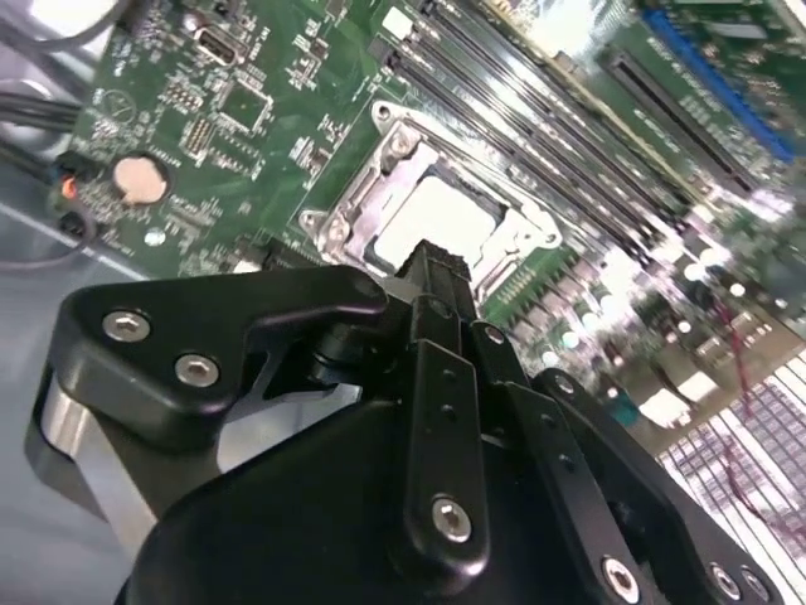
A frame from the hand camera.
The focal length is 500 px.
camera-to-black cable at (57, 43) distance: 19 cm
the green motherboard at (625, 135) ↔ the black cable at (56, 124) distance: 24 cm
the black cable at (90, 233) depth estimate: 21 cm
